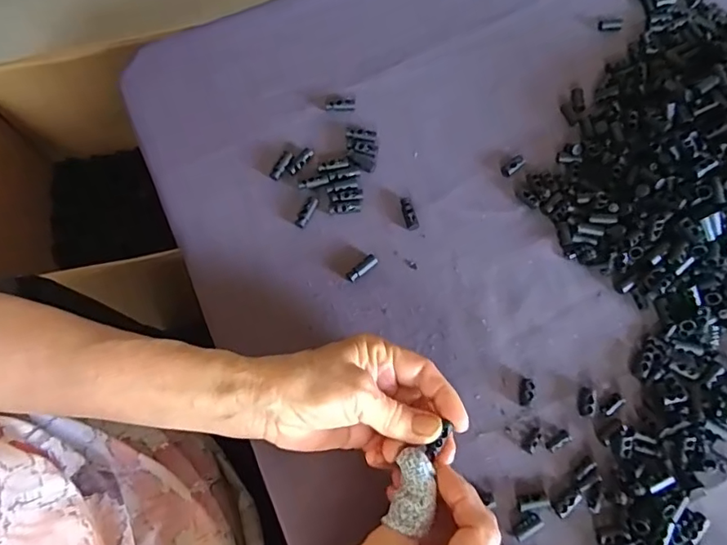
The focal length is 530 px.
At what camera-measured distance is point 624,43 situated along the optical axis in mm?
450

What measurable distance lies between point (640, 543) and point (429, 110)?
334 millimetres

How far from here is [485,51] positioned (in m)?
0.451

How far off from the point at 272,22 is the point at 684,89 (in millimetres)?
338

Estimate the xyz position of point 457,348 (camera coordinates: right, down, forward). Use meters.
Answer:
(0.064, 0.052, 0.364)

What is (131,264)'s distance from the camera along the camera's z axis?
2.066 ft

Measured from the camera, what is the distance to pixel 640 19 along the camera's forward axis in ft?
1.509

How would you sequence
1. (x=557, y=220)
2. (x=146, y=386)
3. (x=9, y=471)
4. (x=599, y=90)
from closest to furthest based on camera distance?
(x=9, y=471) < (x=146, y=386) < (x=557, y=220) < (x=599, y=90)

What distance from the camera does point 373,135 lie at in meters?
0.419

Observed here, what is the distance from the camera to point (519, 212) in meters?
0.398

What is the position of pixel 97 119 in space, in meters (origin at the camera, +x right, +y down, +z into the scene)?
(-0.463, -0.266, 0.900)

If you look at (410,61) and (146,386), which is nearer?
(146,386)

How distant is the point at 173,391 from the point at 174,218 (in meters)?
0.147

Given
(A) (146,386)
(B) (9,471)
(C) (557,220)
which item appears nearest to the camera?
(B) (9,471)

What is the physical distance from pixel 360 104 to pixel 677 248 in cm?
26.1

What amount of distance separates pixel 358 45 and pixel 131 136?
668 millimetres

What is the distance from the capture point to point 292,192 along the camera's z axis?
0.404m

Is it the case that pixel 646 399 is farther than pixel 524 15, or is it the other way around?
pixel 524 15

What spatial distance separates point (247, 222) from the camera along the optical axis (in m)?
0.393

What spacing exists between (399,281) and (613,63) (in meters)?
0.267

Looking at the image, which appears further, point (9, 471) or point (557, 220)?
point (557, 220)

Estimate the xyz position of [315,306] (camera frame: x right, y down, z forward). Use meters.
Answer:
(-0.034, 0.023, 0.374)

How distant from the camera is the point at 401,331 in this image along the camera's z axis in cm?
37.0
